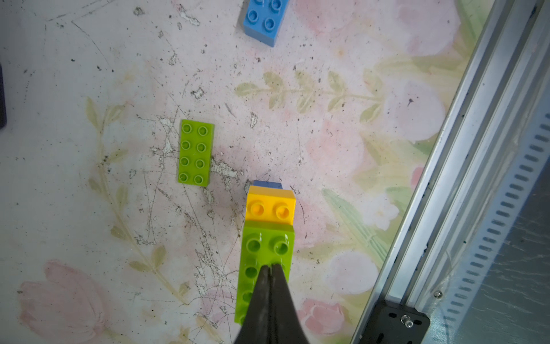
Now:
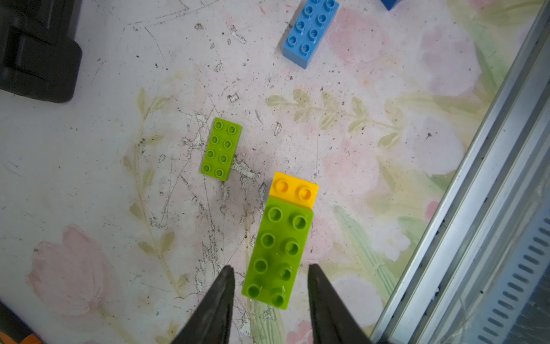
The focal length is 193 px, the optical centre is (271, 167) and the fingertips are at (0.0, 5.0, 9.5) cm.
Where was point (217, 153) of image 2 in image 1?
[192, 159]
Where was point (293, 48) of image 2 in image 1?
[255, 25]
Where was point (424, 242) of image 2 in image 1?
[411, 207]
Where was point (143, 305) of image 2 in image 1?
[149, 318]
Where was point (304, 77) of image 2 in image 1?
[273, 56]
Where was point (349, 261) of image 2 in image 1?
[343, 239]
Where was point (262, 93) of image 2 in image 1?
[229, 82]
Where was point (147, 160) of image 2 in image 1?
[117, 178]
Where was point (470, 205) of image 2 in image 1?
[453, 164]
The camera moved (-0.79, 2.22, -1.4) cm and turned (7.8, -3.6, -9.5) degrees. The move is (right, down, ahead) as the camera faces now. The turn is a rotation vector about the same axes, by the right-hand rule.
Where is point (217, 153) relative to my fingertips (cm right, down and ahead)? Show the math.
Match in image 1: (192, 159)
Lens distortion: small
Corrected for the turn = (192, 159) rotated by (-7.8, 3.6, 9.5) degrees = (206, 173)
Disparity in y = 173 - 153 = 20 px
Pixels from centre = 173 - 167 = 6 px
Depth = (focal length × move down - pixels from centre × move ahead) / disparity = (193 × 2.22 - 6 × (-1.4)) / 20 = (428.46 - (-8.4)) / 20 = 436.86 / 20 = 21.8 cm
Right of the camera = (x - centre x) × depth / focal length = (217 - 271) × 21.8 / 193 = -6.1 cm
Down from the camera = (y - centre y) × depth / focal length = (153 - 167) × 21.8 / 193 = -1.6 cm
Offset = (right, down, depth) - fingertips = (-6.1, -1.6, 21.8) - (0.0, 5.0, 9.5) = (-6.1, -6.6, 12.3) cm
Between the fingers? no
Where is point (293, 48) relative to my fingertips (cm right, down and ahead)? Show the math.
Match in image 1: (255, 25)
Lens distortion: small
Corrected for the turn = (255, 25) rotated by (-7.8, 3.6, 9.5) degrees = (288, 62)
Disparity in y = 62 - 48 = 14 px
Pixels from centre = 62 - 167 = -105 px
Depth = (focal length × move down - pixels from centre × move ahead) / disparity = (193 × 2.22 - (-105) × (-1.4)) / 14 = (428.46 - 147) / 14 = 281.46 / 14 = 20.1 cm
Right of the camera ≈ 2.3 cm
Down from the camera ≈ -11.6 cm
Offset = (right, down, depth) - fingertips = (2.3, -11.6, 20.1) - (0.0, 5.0, 9.5) = (2.3, -16.6, 10.6) cm
Between the fingers? no
